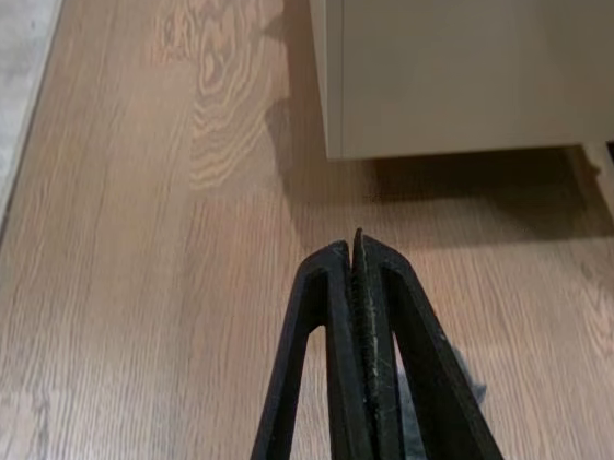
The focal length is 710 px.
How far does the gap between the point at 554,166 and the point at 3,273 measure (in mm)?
801

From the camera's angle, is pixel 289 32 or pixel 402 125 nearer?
pixel 402 125

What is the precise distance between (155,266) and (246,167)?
217 mm

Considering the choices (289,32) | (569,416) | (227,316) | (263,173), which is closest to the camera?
(569,416)

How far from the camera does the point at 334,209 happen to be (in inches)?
39.75

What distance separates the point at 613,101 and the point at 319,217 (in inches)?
15.86

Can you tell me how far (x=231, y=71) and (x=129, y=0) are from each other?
0.30m

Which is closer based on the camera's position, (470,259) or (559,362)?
(559,362)

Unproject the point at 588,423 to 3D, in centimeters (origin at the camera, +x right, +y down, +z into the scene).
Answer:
(31.8, 21.8, 78.7)

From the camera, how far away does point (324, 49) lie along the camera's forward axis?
2.599ft

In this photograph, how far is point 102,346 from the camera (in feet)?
2.86

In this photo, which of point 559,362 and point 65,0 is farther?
point 65,0

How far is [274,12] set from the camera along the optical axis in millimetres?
1325

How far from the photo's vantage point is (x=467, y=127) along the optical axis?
2.938 feet

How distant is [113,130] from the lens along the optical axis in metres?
1.13

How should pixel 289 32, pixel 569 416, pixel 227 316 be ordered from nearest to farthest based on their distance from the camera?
pixel 569 416, pixel 227 316, pixel 289 32

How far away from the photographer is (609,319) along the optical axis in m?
0.88

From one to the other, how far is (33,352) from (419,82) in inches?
22.62

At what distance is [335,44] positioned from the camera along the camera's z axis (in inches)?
30.87

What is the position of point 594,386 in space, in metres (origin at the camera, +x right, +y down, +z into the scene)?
(0.337, 0.183, 0.819)

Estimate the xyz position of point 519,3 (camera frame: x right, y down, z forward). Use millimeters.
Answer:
(225, -241, 774)

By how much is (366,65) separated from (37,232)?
52.1cm

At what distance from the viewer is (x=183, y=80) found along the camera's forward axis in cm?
120.4
